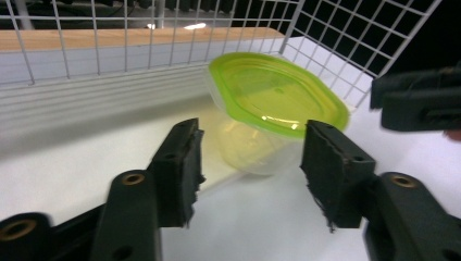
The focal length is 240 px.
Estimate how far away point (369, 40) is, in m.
0.63
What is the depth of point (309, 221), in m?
0.19
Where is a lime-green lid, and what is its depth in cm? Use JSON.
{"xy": [260, 78], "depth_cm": 17.9}
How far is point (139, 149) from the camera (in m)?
0.18
